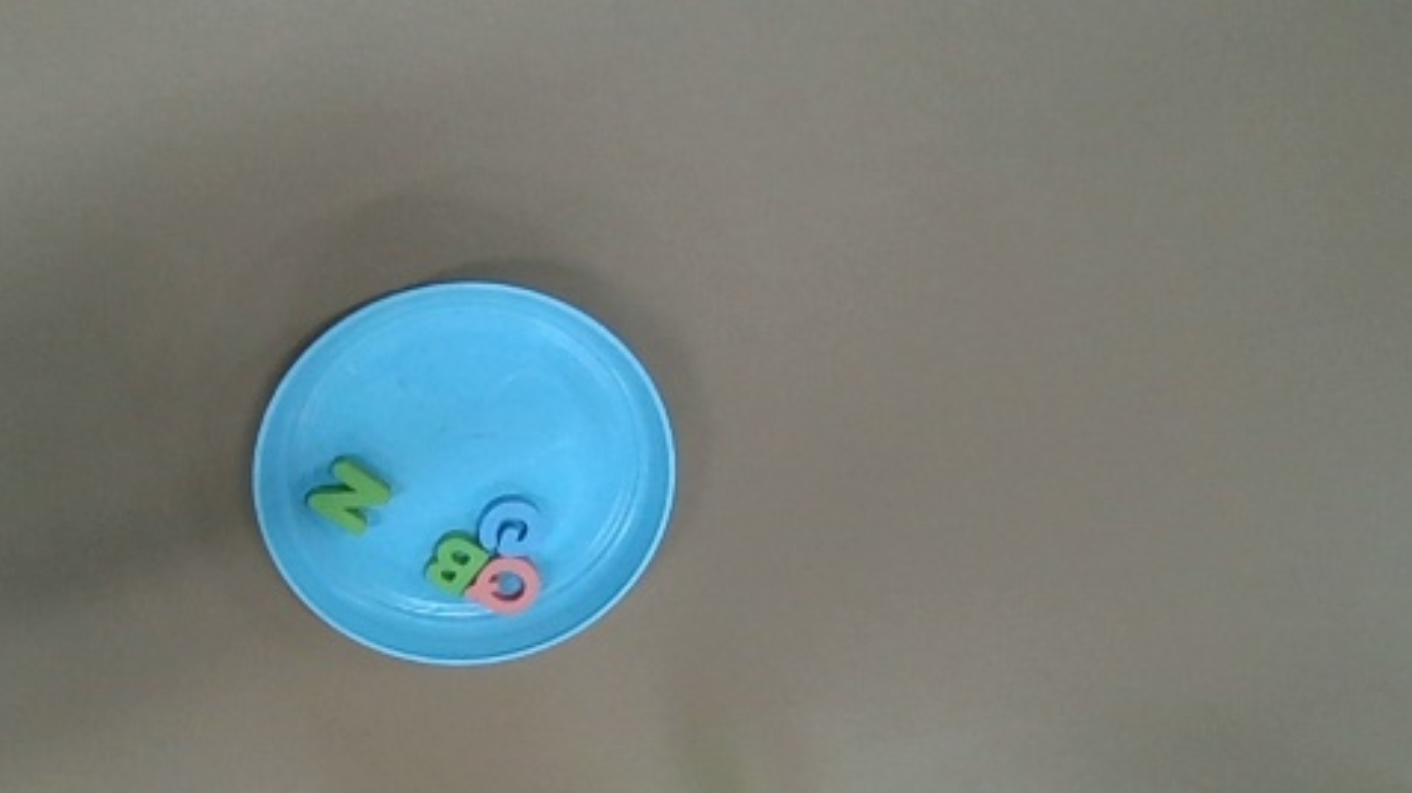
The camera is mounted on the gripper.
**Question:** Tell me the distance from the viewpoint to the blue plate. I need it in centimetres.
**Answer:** Its depth is about 54.4 centimetres.

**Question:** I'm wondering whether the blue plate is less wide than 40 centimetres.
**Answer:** Yes

